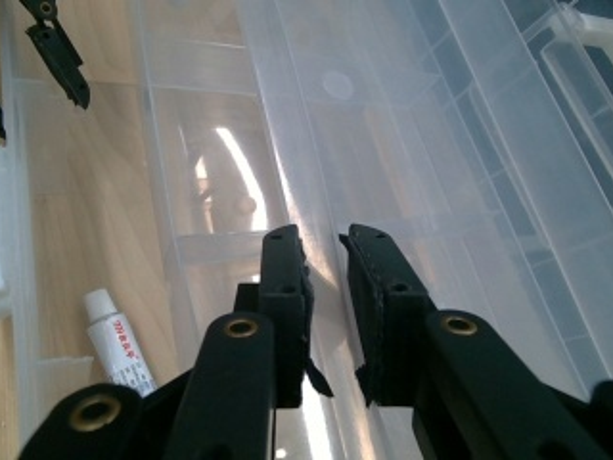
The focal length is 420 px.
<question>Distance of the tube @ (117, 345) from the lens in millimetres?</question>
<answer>221 mm.</answer>
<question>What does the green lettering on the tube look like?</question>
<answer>The large lettering is red, not green.</answer>
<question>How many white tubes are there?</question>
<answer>One.</answer>
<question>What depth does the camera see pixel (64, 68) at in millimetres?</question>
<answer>197 mm.</answer>
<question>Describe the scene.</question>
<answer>A black gripper with two jaws is held over clear plastic boxes divided into compartments. A small white tube with red lettering lies at the lower left, and a light wood surface shows through the plastic. Part of another black mechanism is visible at the upper left.</answer>
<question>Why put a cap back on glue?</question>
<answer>So it doesn't dry out.</answer>
